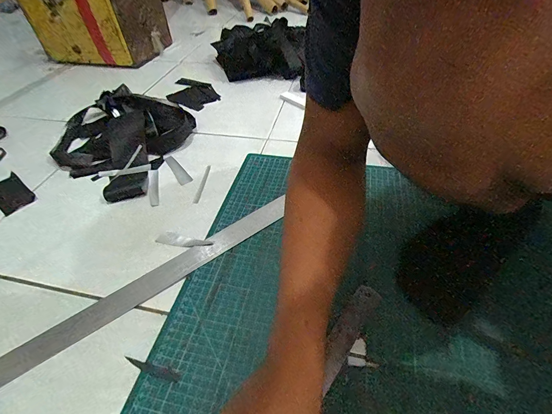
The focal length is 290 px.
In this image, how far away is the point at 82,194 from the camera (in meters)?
0.54

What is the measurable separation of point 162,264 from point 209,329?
12.4cm

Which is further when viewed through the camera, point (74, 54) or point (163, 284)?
point (74, 54)

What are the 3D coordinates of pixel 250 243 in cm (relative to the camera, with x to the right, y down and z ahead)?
(-3.8, 5.5, 44.3)

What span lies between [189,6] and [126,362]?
192.9cm

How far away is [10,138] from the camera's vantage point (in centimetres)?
63.9

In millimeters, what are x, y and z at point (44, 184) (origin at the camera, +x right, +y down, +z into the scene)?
(-434, -43, 554)

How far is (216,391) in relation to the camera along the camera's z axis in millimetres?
313

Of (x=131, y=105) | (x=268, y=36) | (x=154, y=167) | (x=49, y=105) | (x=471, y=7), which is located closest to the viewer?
(x=471, y=7)

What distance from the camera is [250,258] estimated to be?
425mm

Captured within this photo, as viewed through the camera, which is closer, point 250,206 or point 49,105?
point 250,206

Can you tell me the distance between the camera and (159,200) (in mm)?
516

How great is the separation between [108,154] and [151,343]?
43.3 cm

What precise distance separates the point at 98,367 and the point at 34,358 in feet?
0.26

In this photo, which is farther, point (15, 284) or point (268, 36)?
point (268, 36)

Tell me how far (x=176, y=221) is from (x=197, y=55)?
802 mm

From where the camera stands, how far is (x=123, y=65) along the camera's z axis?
94.4cm

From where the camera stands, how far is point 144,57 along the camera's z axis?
1.02 meters

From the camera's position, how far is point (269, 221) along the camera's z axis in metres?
0.47

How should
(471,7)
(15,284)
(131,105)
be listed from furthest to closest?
1. (131,105)
2. (15,284)
3. (471,7)

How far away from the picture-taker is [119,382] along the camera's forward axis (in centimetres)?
32.3

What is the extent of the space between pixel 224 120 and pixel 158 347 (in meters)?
0.51

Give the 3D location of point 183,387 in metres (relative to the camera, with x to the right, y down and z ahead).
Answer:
(-0.099, 0.193, 0.315)
